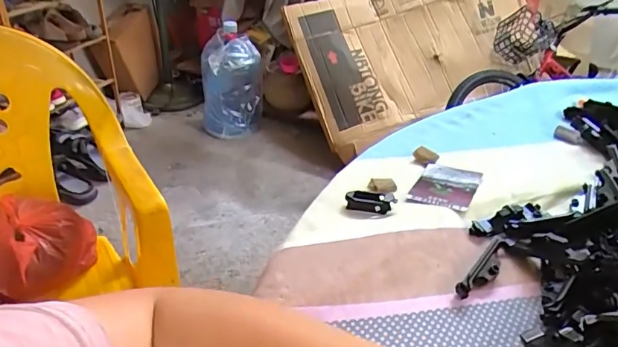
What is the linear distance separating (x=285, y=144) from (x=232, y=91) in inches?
14.34

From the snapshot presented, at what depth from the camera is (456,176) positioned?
51.9cm

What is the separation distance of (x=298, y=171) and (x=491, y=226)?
68.65 inches

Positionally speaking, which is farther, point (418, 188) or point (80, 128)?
point (80, 128)

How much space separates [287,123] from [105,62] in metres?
0.957

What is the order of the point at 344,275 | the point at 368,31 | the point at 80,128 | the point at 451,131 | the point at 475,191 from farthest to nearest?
the point at 368,31
the point at 80,128
the point at 451,131
the point at 475,191
the point at 344,275

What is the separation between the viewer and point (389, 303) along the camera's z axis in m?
0.367

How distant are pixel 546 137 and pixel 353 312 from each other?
40.5 centimetres

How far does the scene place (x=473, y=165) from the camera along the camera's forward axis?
1.763ft

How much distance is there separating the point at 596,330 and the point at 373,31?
7.113 feet

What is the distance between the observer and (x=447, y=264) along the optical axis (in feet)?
1.332

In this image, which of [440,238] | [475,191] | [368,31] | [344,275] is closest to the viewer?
[344,275]

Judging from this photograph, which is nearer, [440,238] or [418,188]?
[440,238]

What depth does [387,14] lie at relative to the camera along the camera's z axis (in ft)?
7.821

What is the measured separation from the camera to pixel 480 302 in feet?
1.232

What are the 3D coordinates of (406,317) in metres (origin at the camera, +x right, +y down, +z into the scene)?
(0.075, 0.110, 0.361)

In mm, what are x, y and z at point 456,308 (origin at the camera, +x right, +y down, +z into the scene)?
(115, 106, 370)

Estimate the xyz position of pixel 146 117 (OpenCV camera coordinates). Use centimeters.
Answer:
(-88.5, -30.6, 257.1)

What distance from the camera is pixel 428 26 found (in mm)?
2354

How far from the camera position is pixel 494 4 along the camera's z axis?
2.339 metres

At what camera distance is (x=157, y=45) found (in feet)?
9.023

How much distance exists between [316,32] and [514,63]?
948 millimetres

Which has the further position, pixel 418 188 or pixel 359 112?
pixel 359 112
